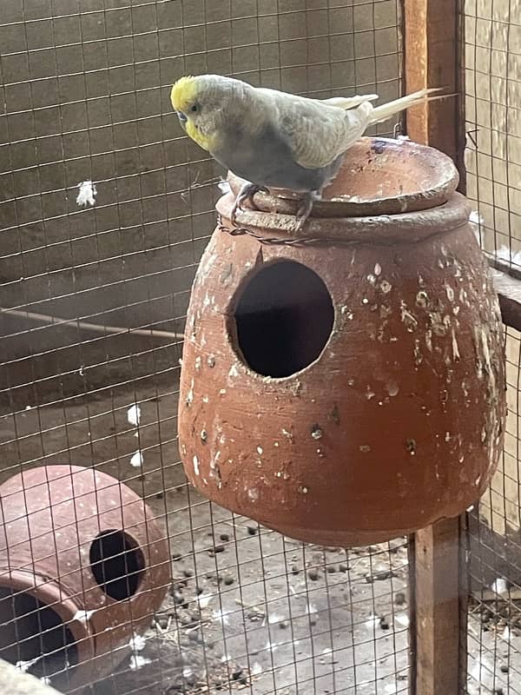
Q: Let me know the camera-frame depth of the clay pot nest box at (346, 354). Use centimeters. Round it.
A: 92 centimetres
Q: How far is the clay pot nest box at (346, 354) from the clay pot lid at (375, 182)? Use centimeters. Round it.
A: 14 centimetres
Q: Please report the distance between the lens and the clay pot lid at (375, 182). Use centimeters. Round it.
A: 102 centimetres
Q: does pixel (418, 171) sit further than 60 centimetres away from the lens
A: yes
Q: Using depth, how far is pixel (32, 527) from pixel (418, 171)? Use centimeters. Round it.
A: 46 centimetres
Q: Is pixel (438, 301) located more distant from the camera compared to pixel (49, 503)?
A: no
